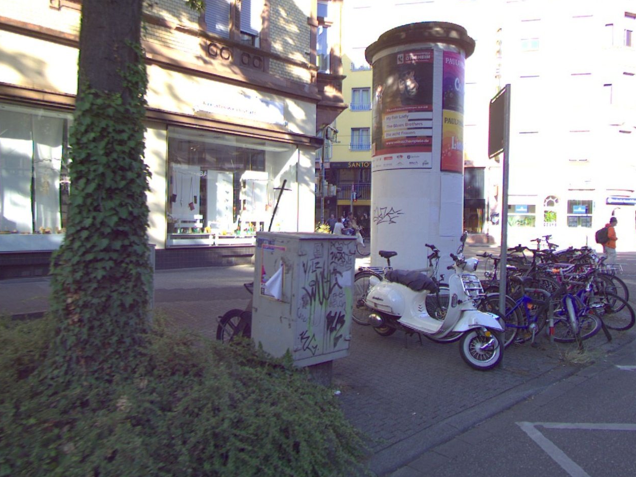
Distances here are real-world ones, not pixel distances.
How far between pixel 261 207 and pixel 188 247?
311 centimetres

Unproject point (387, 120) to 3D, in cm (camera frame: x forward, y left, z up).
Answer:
(762, -102, 170)

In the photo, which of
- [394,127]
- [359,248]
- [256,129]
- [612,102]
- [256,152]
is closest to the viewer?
[359,248]

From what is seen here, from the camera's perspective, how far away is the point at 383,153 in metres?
7.67

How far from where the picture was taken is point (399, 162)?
754 centimetres

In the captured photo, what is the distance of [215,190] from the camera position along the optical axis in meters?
13.0

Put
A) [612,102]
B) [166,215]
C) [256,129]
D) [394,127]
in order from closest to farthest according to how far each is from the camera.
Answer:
[394,127], [166,215], [256,129], [612,102]

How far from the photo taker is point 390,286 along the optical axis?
6.07 meters

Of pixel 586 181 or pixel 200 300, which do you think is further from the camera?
pixel 586 181

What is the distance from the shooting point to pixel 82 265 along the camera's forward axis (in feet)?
9.94

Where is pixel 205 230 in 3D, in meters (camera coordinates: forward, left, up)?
(11.99, 2.73, 0.19)

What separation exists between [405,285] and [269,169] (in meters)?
9.21

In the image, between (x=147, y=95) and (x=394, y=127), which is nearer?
(x=147, y=95)

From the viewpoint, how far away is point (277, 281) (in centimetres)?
399

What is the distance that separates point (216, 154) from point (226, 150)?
1005mm

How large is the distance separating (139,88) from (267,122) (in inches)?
398

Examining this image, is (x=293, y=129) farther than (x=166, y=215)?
Yes

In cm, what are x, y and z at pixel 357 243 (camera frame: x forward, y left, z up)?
(438, -33, -4)

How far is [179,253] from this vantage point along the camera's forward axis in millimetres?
11327

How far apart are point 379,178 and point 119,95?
5.20m

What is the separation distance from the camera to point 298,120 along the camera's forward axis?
13.9m

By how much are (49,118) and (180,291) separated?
455 centimetres

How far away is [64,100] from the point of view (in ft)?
29.9
